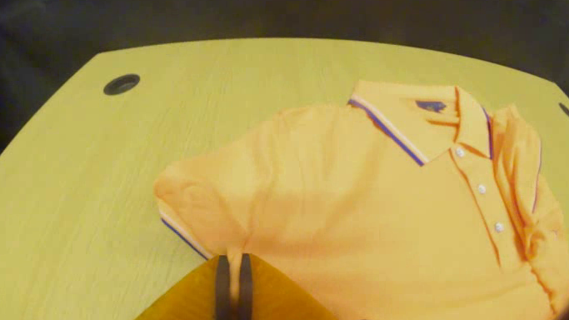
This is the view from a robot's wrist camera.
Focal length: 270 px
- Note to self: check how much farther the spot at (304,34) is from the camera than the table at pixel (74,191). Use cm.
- about 20.4 centimetres
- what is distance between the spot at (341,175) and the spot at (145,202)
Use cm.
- about 16.8 centimetres
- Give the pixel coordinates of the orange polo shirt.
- (366,232)
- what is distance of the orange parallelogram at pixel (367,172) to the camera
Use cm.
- I can't spot any orange parallelogram.
